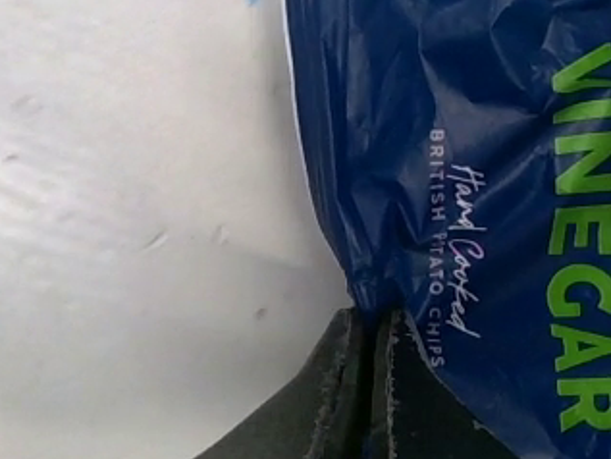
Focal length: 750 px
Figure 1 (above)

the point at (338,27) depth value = 13.4 centimeters
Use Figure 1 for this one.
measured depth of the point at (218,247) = 15.4 centimeters
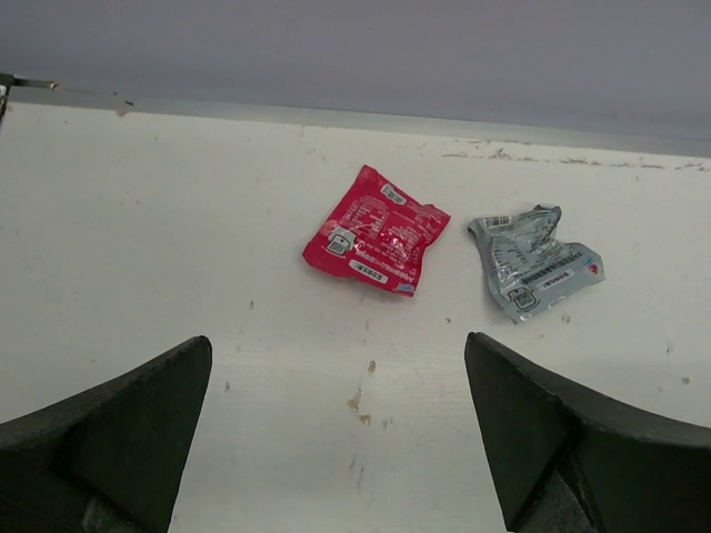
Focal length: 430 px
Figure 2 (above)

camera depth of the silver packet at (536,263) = 34.3 centimeters
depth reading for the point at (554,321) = 34.9 centimeters
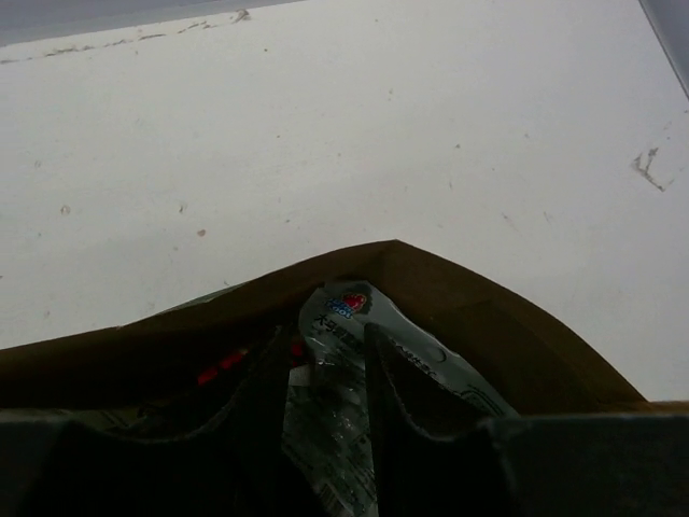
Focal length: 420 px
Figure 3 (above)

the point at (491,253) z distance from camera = 38.3 centimeters
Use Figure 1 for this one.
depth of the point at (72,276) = 15.4 centimeters
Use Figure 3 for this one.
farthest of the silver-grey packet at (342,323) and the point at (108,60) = the point at (108,60)
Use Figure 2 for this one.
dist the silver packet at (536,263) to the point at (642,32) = 18.4 centimeters
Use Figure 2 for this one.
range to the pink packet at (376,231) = 34.1 centimeters
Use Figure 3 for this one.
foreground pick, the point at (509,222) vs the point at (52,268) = the point at (52,268)
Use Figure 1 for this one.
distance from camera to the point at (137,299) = 15.6 centimeters
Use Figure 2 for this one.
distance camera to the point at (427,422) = 31.9 centimeters
